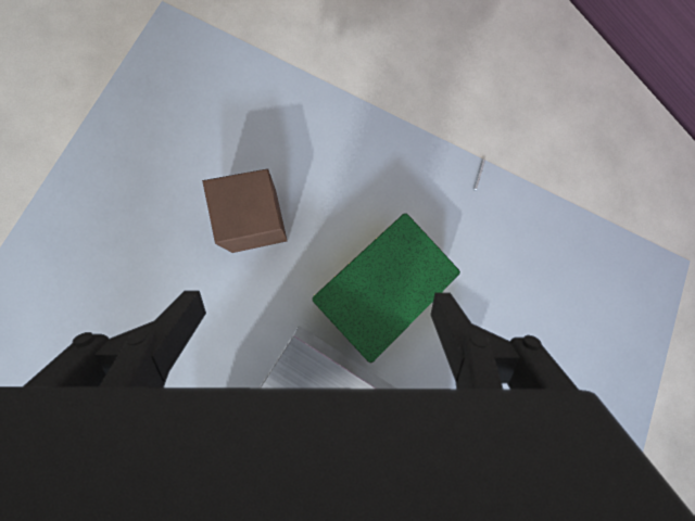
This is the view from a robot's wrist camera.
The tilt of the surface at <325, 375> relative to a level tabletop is 0°.
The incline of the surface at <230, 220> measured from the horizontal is 0°.
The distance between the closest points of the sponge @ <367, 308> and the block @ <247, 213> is 4.8 cm.
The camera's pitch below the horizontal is 80°.
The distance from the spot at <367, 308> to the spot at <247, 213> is 10.8 cm.
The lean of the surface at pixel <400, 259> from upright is 90°.
